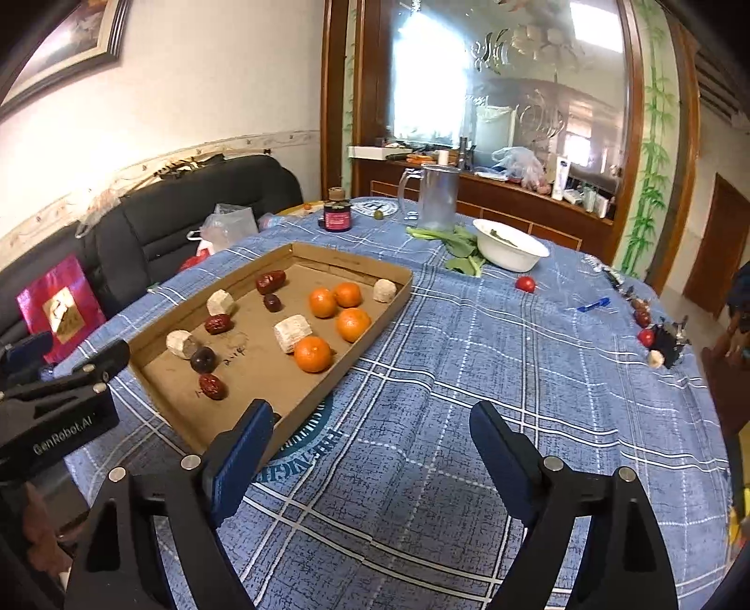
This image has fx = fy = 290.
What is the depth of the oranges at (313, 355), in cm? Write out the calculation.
Physical size ~ 3.4 cm
Endpoints: (298, 367), (328, 344)
Apparent size = sqrt((328 - 298)**2 + (367 - 344)**2) = 38 px
Depth = focal length * physical size / apparent size = 290 * 3.4 / 38 = 25.9 cm
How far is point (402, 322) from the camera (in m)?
0.336
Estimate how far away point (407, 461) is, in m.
0.197
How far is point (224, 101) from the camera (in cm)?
101.6
